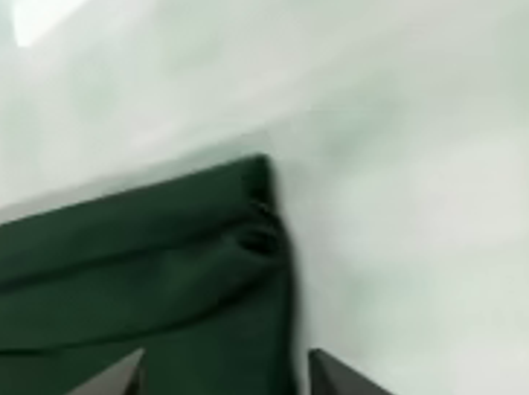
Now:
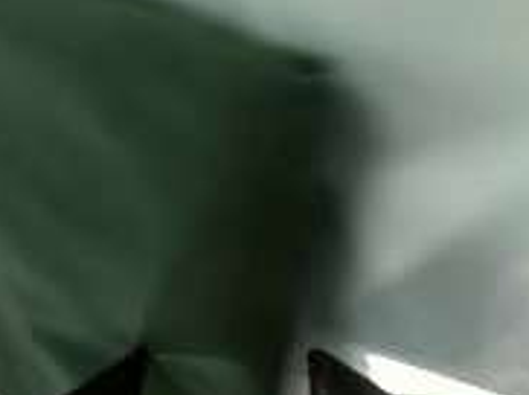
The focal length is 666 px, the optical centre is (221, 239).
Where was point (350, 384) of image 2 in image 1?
on the gripper
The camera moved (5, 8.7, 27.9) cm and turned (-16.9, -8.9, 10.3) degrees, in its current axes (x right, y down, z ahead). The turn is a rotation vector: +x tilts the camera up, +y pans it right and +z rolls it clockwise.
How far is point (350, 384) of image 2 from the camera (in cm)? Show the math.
In image 1: it moves with the camera, so can't triangulate
Depth ≈ 16.5 cm
